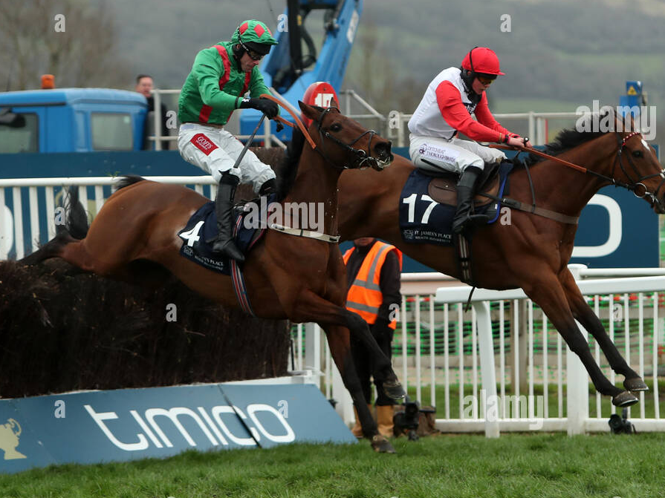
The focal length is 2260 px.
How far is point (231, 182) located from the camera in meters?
13.2

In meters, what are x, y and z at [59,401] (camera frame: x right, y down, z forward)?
(-1.65, 0.92, 13.65)

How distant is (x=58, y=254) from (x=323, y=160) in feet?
7.22

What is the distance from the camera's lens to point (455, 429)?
1676 centimetres

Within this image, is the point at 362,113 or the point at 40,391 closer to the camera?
the point at 40,391

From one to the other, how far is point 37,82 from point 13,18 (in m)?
3.65

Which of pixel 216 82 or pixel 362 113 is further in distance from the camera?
pixel 362 113

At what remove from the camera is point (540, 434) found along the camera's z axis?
1610 cm

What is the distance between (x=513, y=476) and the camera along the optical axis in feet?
37.5

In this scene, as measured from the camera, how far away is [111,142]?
29.2 m

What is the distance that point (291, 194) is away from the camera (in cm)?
1306

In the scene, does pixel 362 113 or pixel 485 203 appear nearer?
pixel 485 203

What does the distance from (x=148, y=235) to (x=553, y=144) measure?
263 centimetres

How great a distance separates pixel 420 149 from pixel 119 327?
7.46 feet

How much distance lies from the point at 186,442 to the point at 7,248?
2.23m

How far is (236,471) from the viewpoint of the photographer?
38.9 feet

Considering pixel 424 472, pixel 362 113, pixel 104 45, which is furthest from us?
pixel 104 45

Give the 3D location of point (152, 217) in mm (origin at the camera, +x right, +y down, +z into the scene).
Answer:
(-1124, -195, 14128)

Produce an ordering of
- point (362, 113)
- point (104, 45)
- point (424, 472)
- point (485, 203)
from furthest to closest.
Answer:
point (104, 45), point (362, 113), point (485, 203), point (424, 472)

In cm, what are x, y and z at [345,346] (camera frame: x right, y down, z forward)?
(7, 57, 1315)

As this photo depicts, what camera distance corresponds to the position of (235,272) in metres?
13.2

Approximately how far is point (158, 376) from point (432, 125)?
2448mm

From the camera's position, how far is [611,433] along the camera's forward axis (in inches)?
602
